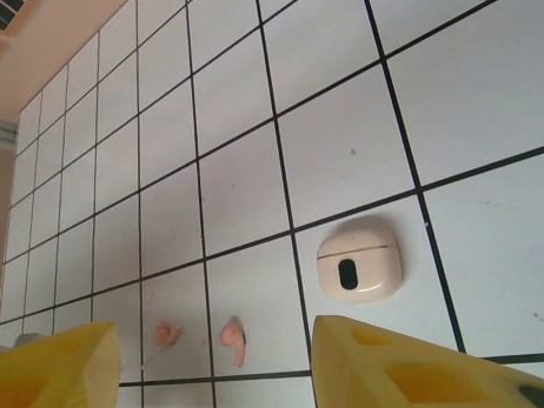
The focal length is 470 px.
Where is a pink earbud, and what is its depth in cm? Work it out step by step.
Pixel: (233, 336)
Opposite edges: (226, 324), (244, 357)
Span in the image = sqrt((244 - 226)^2 + (357 - 324)^2) = 38 px
Real span ≈ 2.8 cm
Depth = focal length * real span / span in the image = 470 * 2.8 / 38 = 34.6 cm
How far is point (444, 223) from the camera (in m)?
0.27
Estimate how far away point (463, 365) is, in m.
0.07
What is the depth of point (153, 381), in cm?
43.5
